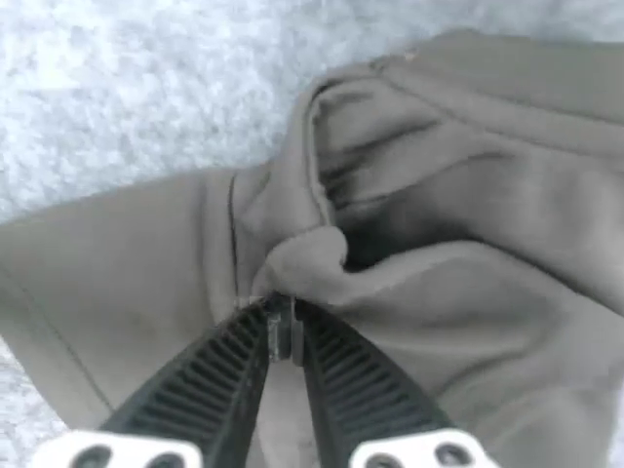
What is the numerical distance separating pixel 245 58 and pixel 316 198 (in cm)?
3.9

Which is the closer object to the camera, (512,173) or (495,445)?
(512,173)

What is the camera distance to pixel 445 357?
0.138m

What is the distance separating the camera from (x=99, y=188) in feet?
0.412

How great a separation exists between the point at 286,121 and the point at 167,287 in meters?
0.062

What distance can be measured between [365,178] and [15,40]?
0.093 meters

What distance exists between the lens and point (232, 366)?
0.328 ft

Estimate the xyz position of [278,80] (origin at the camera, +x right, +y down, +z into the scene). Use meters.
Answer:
(-0.011, -0.039, 0.111)

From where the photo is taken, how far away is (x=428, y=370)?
14.1 centimetres

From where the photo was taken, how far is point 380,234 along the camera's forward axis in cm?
12.3

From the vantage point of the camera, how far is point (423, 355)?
138 mm

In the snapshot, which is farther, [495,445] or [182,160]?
[495,445]

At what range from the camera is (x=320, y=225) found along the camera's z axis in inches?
4.56

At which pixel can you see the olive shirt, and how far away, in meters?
(469,292), 0.128 meters

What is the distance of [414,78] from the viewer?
10.4 centimetres

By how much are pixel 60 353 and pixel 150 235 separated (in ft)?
0.193

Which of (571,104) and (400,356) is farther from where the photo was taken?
(400,356)

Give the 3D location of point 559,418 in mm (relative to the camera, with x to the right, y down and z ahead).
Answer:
(80, 62, 149)
